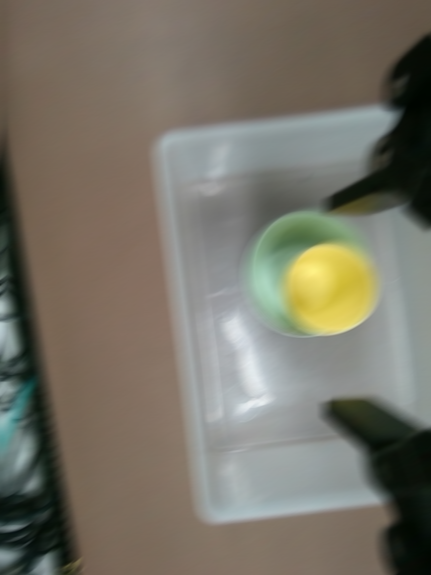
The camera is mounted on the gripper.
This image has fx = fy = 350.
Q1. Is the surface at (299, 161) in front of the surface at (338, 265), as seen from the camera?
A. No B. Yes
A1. A.

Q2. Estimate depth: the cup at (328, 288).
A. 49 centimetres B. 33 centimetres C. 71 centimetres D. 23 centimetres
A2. B.

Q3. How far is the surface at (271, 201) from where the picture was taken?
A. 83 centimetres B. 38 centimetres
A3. B.

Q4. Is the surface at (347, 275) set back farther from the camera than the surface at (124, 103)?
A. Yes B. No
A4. B.

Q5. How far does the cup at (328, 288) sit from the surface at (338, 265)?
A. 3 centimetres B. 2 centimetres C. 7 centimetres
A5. A.

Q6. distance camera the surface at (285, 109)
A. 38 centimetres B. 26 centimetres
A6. A.

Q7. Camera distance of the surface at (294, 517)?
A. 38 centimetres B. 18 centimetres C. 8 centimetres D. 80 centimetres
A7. A.

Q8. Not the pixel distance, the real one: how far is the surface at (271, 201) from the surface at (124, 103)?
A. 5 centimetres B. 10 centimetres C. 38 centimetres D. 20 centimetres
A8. D.

